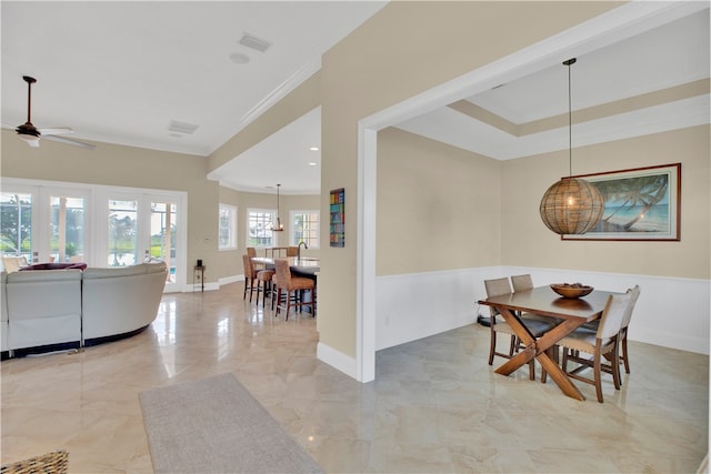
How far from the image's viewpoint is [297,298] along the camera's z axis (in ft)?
19.7

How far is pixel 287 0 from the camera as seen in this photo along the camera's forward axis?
106 inches

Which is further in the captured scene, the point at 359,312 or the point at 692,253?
the point at 692,253

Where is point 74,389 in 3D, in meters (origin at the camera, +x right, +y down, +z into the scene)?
(-2.39, 1.29, 2.80)

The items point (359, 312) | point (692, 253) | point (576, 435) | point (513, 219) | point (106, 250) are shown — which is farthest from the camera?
point (106, 250)

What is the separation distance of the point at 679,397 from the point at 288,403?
319 cm

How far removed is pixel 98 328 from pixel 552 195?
5.20 m

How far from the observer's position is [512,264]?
5.37 m

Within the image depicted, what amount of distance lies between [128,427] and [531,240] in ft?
17.5

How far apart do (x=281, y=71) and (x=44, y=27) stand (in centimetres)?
218

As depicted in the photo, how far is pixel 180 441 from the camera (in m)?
2.10

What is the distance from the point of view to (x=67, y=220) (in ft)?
20.3

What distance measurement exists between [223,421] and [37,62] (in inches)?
173

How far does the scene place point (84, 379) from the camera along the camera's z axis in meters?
3.00

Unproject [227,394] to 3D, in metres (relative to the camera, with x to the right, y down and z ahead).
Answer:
(-1.06, 1.30, 2.71)

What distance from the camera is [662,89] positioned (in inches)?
145

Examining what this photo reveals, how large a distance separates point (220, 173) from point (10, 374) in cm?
530

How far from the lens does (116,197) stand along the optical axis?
6.64 m

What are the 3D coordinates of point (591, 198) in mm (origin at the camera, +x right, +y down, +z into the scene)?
(2229, -367, 3109)

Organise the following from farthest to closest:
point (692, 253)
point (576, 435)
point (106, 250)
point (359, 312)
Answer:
point (106, 250) → point (692, 253) → point (359, 312) → point (576, 435)

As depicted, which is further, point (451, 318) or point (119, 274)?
point (451, 318)

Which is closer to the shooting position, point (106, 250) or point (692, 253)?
point (692, 253)

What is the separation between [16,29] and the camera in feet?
10.2
